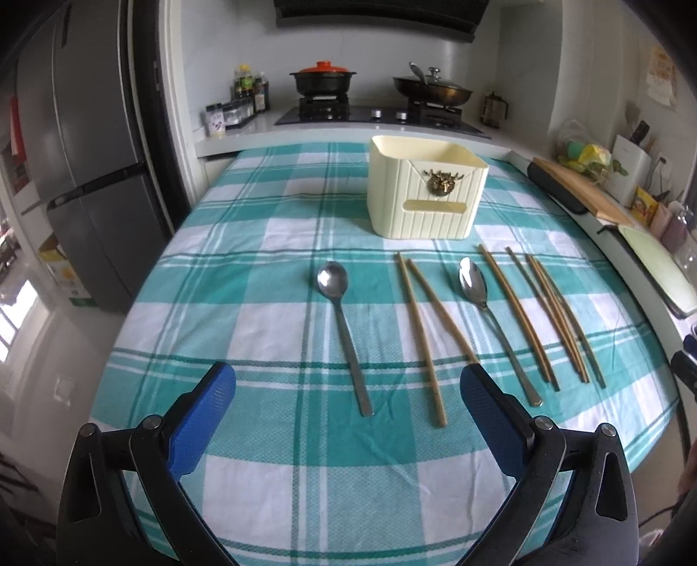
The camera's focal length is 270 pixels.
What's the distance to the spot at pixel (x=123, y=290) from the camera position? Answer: 1.014 m
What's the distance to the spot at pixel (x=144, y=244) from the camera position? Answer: 0.836 m
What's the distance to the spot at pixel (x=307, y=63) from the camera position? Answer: 0.913 m
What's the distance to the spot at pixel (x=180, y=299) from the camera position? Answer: 0.301 m
